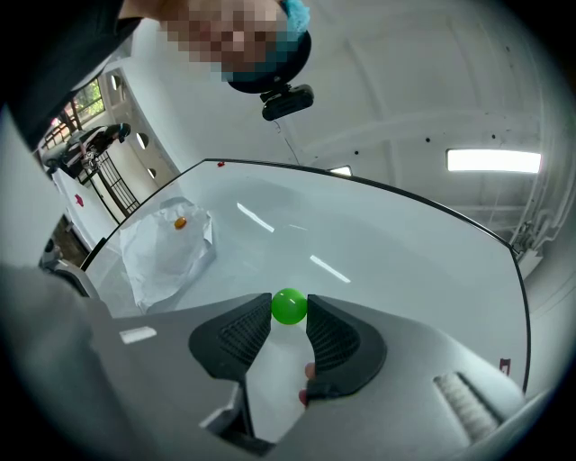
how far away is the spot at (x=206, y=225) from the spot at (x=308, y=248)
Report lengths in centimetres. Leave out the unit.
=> 18.2
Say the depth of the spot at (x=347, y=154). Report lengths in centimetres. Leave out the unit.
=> 202.4
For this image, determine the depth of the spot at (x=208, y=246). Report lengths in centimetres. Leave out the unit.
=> 19.2
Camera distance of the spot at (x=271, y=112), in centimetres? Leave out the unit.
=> 18.7
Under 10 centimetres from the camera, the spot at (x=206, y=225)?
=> no
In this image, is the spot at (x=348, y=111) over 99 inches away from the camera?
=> no
